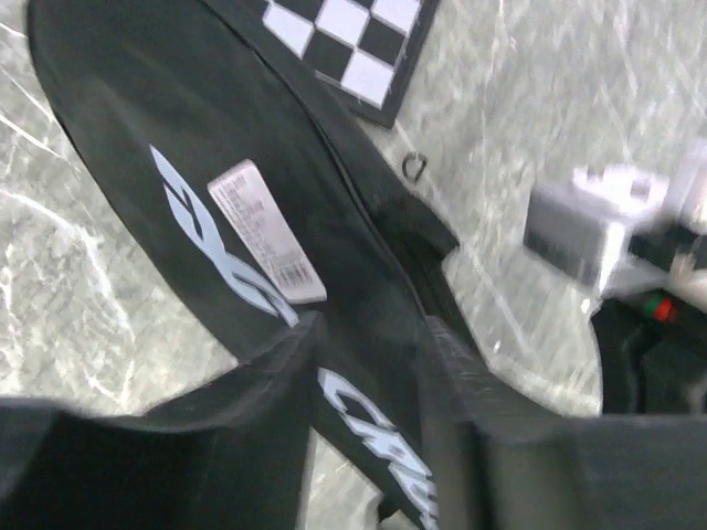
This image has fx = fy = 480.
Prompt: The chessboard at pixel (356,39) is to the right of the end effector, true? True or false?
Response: false

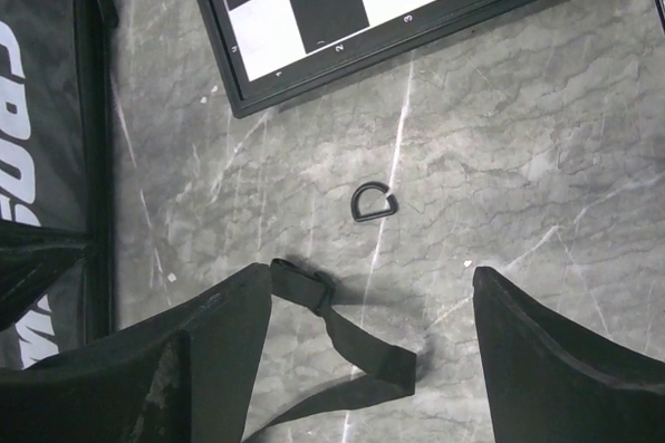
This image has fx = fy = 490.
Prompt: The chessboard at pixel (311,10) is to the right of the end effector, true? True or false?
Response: false

